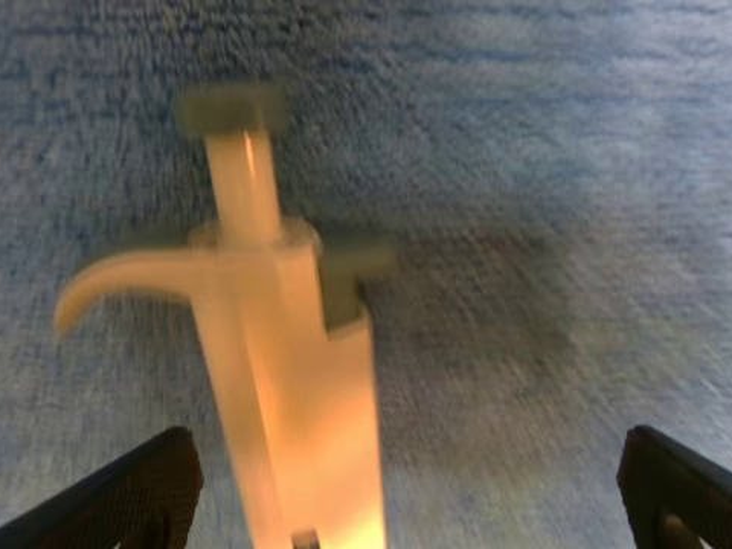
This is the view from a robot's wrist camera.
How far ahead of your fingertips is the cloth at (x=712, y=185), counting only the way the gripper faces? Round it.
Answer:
3 centimeters from the fingertips.
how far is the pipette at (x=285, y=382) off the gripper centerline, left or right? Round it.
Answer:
That's 2 centimeters left.
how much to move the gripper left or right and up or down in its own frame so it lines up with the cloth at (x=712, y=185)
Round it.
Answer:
You'd move 6 centimeters right and 5 centimeters up.
